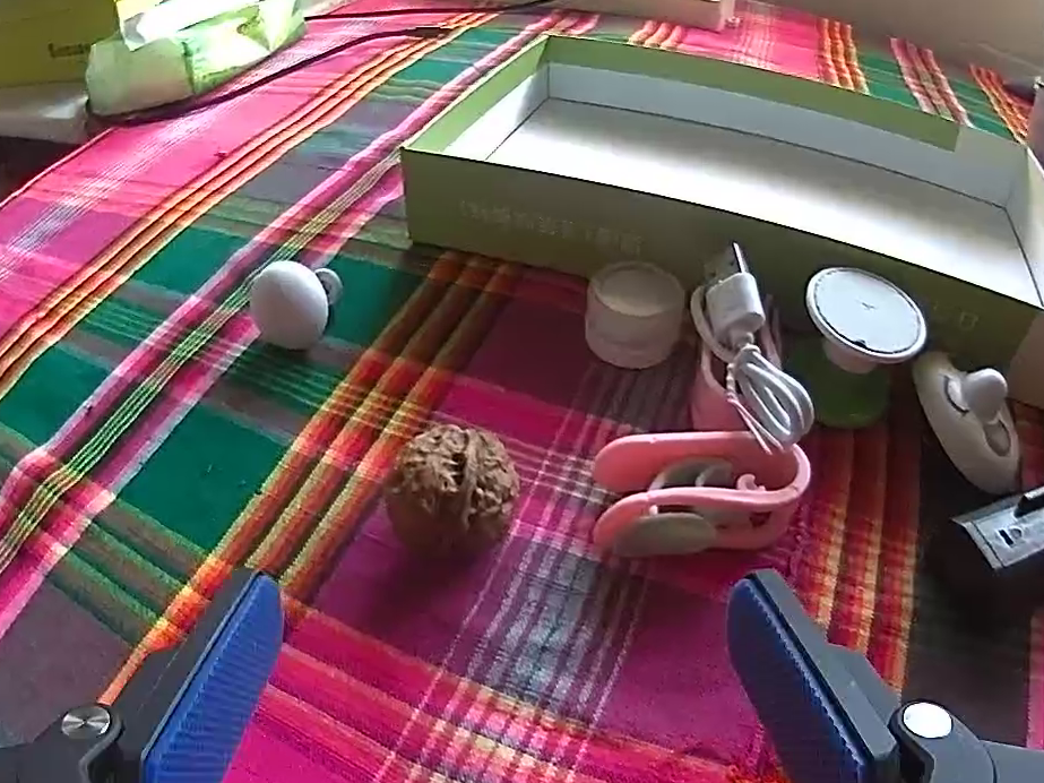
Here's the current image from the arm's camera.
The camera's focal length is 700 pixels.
Hey, how wide's the pink clip at (714, 488)? (in inches) Tell me briefly.
Maybe 1.0 inches.
How far is the white ball at (292, 299) from me, looking through this camera? (in inches) Tell me briefly.
Around 7.4 inches.
Depth reading at the pink clip at (714, 488)? (in inches) Tell me briefly.
Estimated at 5.9 inches.
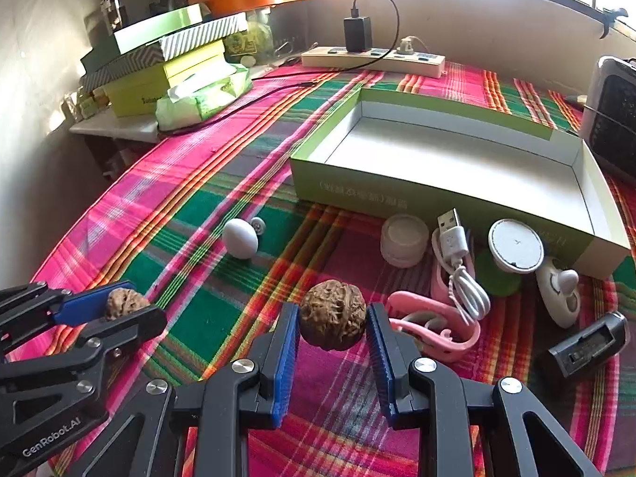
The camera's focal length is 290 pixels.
Hey, how wide's the walnut at (333, 309)? (in inches) Tell me briefly.
Maybe 1.0 inches.
How far is the walnut at (333, 309) from me, looking through this camera? (in inches) Tell me briefly.
Around 4.2 inches.
Depth reading at the pink clip at (448, 345)? (in inches) Tell me briefly.
Estimated at 4.4 inches.
